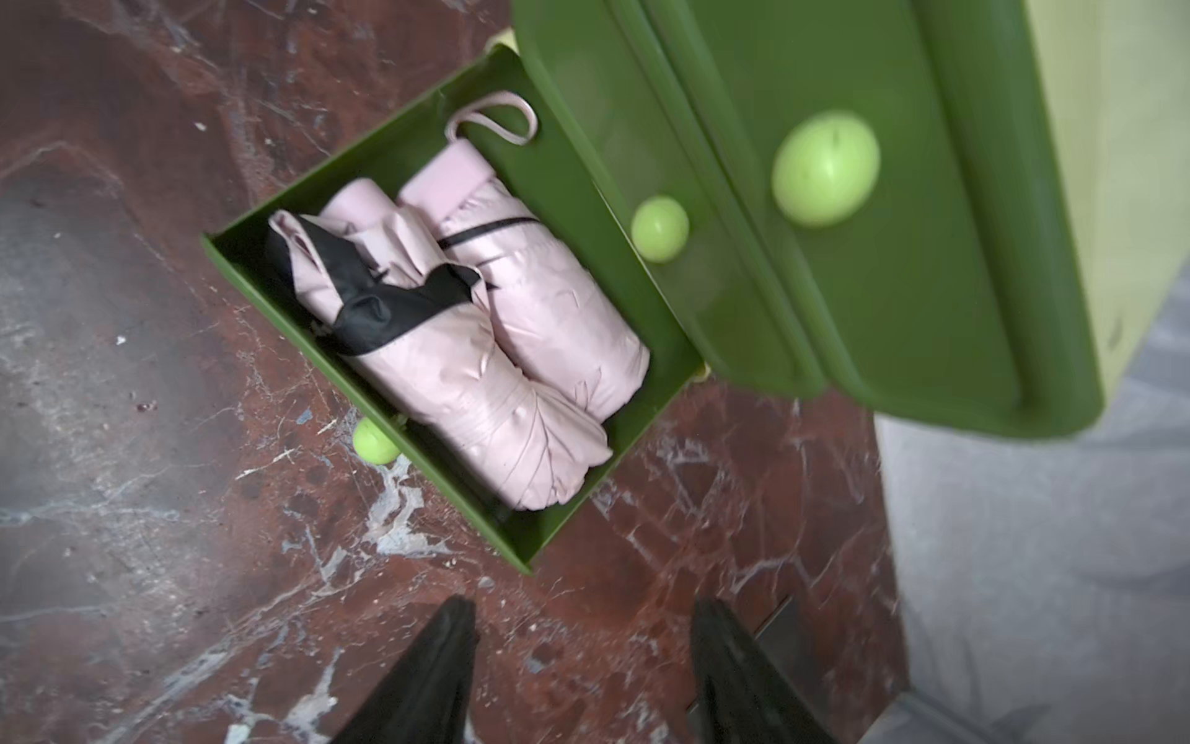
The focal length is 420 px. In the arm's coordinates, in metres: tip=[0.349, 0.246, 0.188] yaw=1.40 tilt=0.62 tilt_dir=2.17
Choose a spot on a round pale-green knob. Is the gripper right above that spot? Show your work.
Round pale-green knob: pixel (828, 156)
Where the gripper would land: (467, 471)
Error right in the picture ≈ 0.056 m
Error up in the picture ≈ 0.099 m
Picture right, in the arm's axes = (cos(yaw), sin(yaw)) = (cos(1.40), sin(1.40)) = (0.170, 0.985)
Picture up, in the arm's axes = (-sin(yaw), cos(yaw)) = (-0.985, 0.170)
Move = error right × picture right + error up × picture up = 0.056 × (0.170, 0.985) + 0.099 × (-0.985, 0.170) = (-0.088, 0.072) m
New position = tip + move = (0.349, 0.246) + (-0.088, 0.072) = (0.261, 0.318) m
Distance to move = √((-0.088)² + 0.072²) = 0.114 m
Lined up (within 0.02 m)? 0.114 ≥ 0.02, so no
